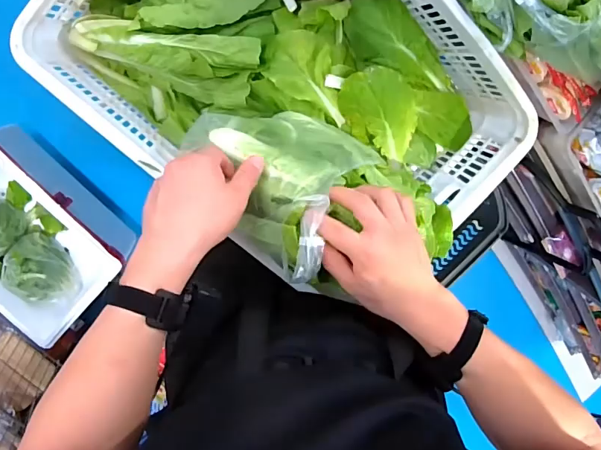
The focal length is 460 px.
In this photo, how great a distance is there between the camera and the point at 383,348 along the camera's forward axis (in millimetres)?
463

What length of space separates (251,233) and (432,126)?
0.367 m

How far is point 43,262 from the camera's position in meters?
1.232

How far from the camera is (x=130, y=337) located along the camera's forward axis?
1.204 feet

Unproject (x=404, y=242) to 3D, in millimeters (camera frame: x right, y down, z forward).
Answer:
(106, 16, 456)

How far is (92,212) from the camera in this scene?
114.8cm

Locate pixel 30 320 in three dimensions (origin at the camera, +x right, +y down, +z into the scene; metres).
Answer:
(-0.800, 0.277, 1.170)

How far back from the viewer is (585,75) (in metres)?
0.564

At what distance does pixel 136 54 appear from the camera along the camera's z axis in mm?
578

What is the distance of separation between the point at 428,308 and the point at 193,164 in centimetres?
27.7

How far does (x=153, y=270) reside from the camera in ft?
1.290

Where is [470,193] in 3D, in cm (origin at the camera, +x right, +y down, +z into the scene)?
(24.3, -4.8, 62.2)

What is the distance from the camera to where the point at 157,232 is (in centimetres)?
40.5

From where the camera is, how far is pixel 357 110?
0.656 metres
